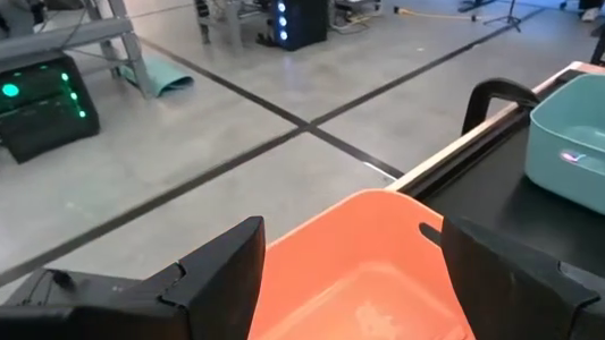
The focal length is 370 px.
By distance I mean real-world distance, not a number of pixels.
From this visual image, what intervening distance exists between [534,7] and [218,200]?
4.156 m

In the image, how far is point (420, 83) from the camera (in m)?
2.527

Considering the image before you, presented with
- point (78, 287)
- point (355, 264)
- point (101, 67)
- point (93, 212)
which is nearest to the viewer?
point (355, 264)

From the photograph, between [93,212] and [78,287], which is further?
[93,212]

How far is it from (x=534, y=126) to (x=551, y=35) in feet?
11.826

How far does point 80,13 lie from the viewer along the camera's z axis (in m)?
2.336

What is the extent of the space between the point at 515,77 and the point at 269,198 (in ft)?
6.624

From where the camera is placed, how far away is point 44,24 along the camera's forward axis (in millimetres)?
2179

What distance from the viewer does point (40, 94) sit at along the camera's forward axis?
203.0 centimetres

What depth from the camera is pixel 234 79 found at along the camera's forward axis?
274.3 cm

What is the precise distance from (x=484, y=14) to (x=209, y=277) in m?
4.457

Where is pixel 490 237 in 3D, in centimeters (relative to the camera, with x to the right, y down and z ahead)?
(4.5, 1.6, 8.6)

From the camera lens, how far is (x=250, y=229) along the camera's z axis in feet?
0.314

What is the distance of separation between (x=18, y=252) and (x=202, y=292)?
5.982ft

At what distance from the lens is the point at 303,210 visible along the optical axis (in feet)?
5.146

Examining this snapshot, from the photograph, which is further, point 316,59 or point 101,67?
point 316,59

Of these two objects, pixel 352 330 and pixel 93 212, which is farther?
pixel 93 212

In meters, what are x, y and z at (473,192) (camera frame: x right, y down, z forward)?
(0.198, 0.026, 0.415)

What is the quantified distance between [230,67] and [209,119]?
85.3cm

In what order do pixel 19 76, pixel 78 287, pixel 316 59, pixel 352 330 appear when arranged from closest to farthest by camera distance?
pixel 352 330
pixel 78 287
pixel 19 76
pixel 316 59

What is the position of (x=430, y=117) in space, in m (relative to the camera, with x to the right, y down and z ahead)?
(0.765, -0.314, 2.150)

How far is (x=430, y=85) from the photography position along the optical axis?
248.5 cm

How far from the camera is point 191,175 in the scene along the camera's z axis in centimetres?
182.7
